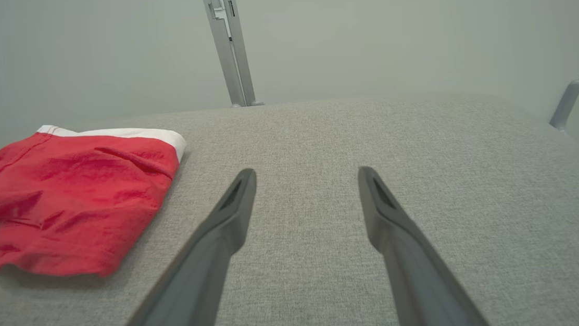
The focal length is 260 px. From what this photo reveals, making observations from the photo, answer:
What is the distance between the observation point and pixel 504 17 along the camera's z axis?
607 millimetres

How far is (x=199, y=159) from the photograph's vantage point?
0.307m

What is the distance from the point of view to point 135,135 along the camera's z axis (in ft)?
0.913

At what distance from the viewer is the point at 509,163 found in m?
0.255

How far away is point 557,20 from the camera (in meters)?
0.599

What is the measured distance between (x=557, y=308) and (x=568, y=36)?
2.861 feet

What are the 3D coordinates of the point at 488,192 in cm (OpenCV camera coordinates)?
(18.3, 2.7, 22.7)

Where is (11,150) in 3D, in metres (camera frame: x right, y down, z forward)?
(-0.271, -0.012, 0.243)

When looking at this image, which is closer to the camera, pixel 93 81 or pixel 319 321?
pixel 319 321

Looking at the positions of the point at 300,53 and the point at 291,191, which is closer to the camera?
the point at 291,191

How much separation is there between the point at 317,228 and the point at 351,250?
3.3 centimetres

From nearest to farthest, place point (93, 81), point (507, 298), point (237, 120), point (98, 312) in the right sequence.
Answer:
point (507, 298), point (98, 312), point (237, 120), point (93, 81)

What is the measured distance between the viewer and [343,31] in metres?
0.649

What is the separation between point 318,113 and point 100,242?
298 mm

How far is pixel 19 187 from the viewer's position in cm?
20.0

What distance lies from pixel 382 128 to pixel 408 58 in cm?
48.1

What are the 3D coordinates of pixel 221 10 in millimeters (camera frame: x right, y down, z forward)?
(-171, -383, 627)

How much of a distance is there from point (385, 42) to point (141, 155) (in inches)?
25.70

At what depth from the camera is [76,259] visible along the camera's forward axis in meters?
0.174

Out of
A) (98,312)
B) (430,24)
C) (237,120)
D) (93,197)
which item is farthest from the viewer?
(430,24)

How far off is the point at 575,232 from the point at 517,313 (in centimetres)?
9.9

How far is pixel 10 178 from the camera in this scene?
0.206 m

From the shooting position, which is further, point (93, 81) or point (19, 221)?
point (93, 81)
